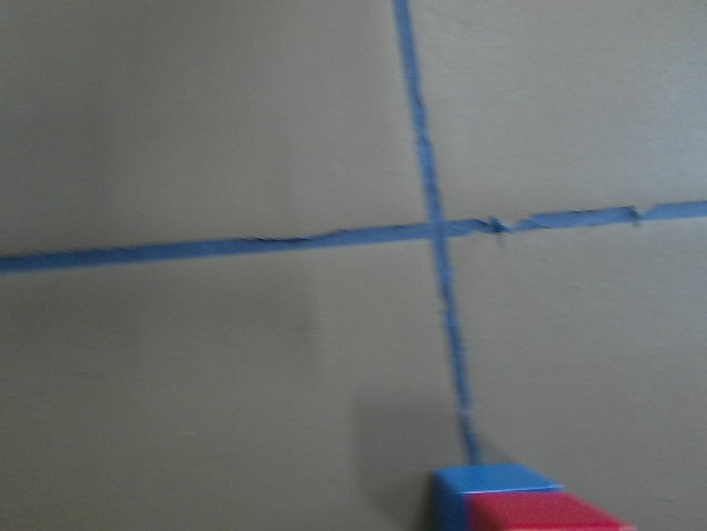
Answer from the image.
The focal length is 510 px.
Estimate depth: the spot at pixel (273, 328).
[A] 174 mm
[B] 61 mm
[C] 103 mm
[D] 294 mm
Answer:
D
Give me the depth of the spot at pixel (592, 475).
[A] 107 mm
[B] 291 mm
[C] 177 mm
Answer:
B
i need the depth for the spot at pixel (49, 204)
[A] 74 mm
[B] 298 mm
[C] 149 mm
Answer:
B
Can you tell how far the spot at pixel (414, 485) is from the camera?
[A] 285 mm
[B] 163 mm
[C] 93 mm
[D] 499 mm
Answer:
A
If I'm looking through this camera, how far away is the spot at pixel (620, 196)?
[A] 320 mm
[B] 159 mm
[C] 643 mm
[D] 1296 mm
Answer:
A
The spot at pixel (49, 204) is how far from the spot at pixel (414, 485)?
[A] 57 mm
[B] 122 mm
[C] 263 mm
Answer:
C
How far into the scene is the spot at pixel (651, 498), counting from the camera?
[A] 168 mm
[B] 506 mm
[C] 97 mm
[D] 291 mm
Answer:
D
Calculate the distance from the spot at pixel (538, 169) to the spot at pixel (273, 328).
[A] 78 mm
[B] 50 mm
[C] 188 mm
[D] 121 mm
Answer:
C
